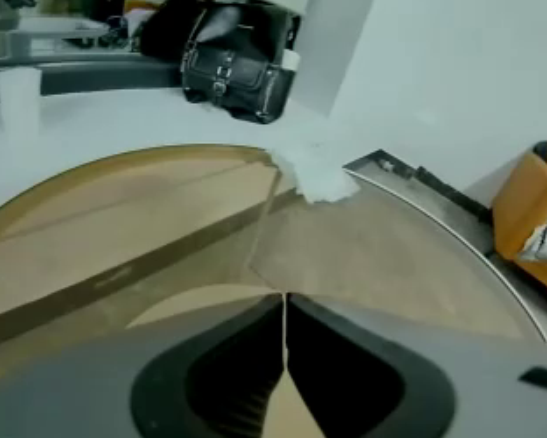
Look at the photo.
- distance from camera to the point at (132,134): 43.8 cm
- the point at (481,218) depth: 147.8 cm
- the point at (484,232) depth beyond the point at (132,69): 83.0 cm
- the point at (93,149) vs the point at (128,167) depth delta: 8.4 cm
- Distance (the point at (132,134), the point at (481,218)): 193.2 cm
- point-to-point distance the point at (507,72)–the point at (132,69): 179.3 cm
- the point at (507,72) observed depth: 102.6 cm
